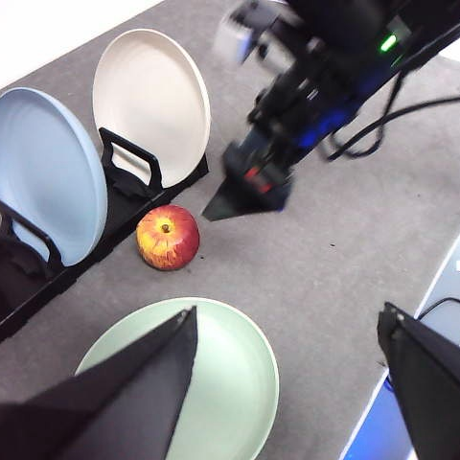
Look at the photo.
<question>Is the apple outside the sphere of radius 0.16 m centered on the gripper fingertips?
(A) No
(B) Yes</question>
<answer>B</answer>
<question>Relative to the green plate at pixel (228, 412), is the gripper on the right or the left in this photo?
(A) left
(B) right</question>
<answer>B</answer>
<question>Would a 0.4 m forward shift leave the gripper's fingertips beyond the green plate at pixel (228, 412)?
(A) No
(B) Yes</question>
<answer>B</answer>
